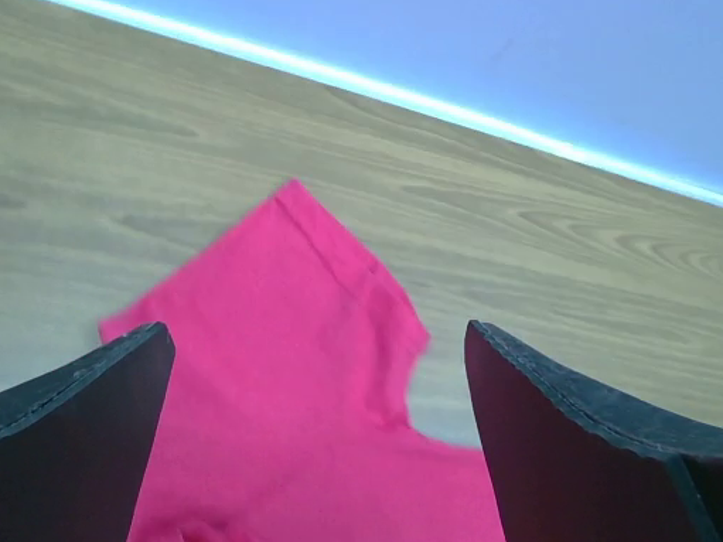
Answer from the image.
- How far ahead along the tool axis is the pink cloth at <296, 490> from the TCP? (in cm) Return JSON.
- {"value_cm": 2}
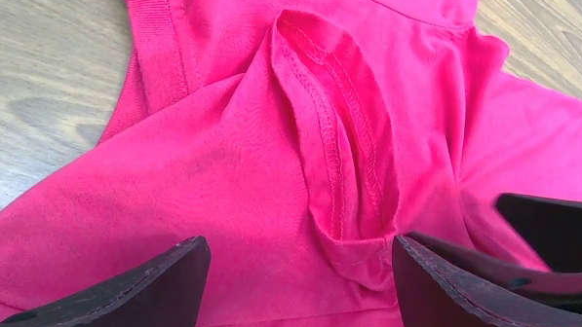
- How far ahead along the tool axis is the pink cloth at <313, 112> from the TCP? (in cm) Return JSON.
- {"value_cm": 8}
